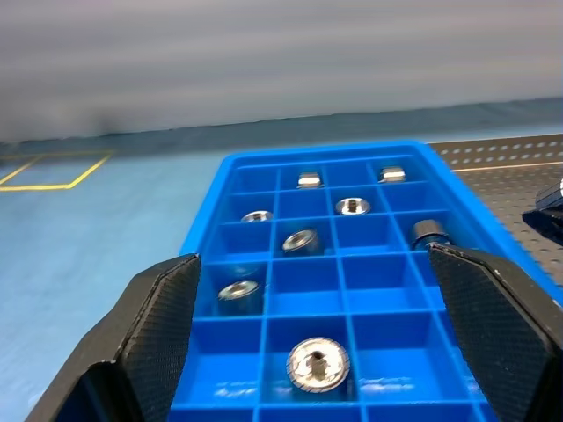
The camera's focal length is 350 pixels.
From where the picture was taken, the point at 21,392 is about 0.242 m away.
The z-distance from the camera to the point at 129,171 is 0.560 m.
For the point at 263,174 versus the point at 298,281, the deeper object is the point at 263,174.
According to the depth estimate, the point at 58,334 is 0.283 m from the camera.
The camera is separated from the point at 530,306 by 0.066 m.
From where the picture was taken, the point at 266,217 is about 0.351 m away.
